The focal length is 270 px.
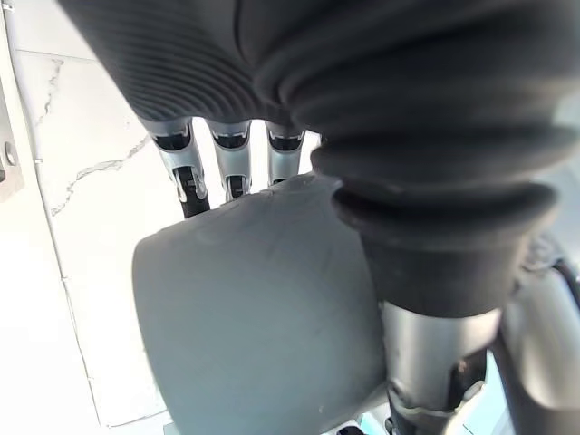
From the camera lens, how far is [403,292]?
61mm

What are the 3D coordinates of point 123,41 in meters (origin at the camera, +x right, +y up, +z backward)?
(-0.041, 0.043, -0.064)

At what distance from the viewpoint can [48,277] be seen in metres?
0.478

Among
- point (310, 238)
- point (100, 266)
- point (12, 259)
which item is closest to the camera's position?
point (310, 238)

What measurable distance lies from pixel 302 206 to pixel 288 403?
55 mm

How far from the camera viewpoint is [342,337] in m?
0.073

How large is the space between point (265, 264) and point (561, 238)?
179 mm

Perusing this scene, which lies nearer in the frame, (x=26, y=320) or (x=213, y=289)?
(x=213, y=289)

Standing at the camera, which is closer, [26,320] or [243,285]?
[243,285]

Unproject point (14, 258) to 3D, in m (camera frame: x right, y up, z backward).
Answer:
(-0.380, -0.045, -0.364)

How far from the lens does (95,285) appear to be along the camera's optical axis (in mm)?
521

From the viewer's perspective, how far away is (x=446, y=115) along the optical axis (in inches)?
1.77

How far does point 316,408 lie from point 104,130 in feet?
1.675

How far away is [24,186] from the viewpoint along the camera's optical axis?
40.7cm

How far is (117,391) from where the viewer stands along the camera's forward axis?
65.2cm

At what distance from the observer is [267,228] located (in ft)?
0.280

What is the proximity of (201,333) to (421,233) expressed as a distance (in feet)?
0.194

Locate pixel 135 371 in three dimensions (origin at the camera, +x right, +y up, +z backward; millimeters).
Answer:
(-386, -345, -650)

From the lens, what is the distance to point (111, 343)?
0.591 metres

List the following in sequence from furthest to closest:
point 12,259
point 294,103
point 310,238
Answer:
1. point 12,259
2. point 310,238
3. point 294,103

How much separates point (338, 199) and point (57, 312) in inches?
25.81

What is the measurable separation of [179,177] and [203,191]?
14 mm

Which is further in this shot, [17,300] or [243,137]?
[17,300]
